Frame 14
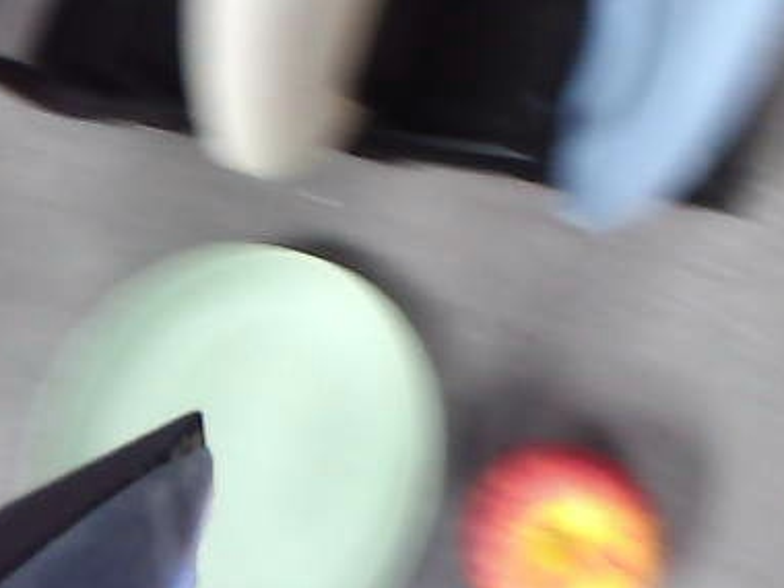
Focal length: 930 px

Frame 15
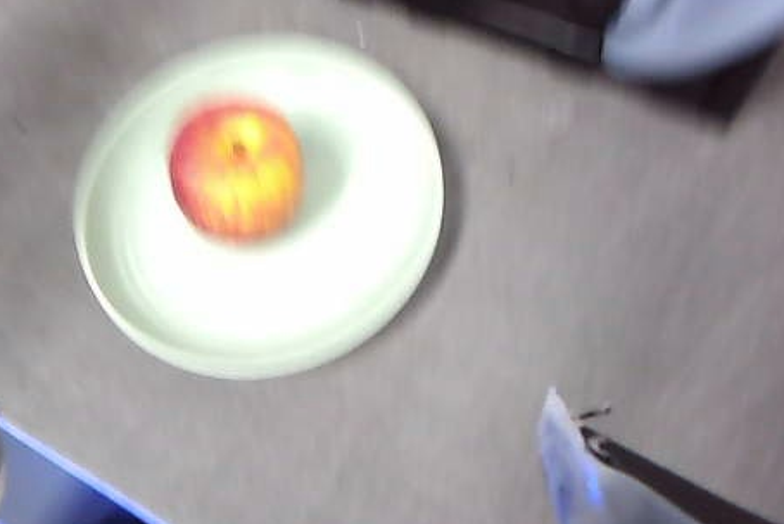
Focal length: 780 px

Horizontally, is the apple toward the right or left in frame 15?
left
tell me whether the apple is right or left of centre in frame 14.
right
